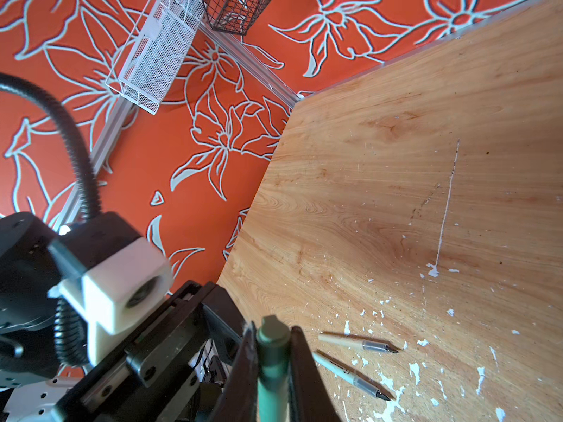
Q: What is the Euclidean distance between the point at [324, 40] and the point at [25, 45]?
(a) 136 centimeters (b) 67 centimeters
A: b
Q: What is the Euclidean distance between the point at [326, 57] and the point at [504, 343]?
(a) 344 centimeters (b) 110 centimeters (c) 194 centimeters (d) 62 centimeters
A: d
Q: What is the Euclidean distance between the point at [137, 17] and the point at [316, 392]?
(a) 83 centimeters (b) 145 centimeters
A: a
